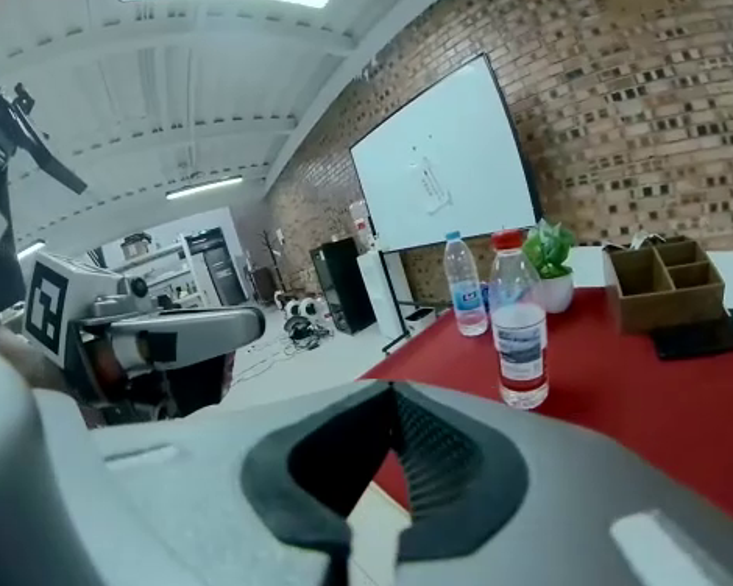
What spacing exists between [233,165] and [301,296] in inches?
102.19

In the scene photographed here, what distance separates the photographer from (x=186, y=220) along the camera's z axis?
4030 millimetres

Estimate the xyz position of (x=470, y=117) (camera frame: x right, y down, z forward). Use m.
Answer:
(0.516, -0.890, 0.928)

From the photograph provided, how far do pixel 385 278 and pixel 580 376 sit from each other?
178.8cm

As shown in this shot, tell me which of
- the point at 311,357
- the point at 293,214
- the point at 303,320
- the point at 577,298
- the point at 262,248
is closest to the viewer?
the point at 577,298

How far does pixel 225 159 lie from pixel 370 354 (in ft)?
12.068

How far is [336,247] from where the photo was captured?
8.721 feet

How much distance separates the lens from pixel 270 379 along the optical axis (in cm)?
227.6

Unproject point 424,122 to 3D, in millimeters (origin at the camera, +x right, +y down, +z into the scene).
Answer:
(325, -991, 1126)

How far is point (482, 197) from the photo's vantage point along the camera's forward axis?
1082 mm

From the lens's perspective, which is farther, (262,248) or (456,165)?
(262,248)

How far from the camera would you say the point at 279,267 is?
5.068 meters

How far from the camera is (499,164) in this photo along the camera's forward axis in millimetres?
934

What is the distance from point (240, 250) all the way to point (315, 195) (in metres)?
2.627

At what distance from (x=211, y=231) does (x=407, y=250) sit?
15.183 feet

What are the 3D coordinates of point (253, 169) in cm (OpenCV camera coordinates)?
(-213.5, -221.6, 380.3)

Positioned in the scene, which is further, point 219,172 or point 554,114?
point 219,172

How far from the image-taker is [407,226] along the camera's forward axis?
1577mm

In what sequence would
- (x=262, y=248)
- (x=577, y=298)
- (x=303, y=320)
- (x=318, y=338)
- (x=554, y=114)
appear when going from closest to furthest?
(x=577, y=298), (x=554, y=114), (x=318, y=338), (x=303, y=320), (x=262, y=248)

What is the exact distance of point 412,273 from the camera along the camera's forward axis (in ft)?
7.177

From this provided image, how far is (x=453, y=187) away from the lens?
3.900ft

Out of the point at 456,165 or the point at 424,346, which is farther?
the point at 456,165

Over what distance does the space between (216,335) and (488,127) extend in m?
1.312
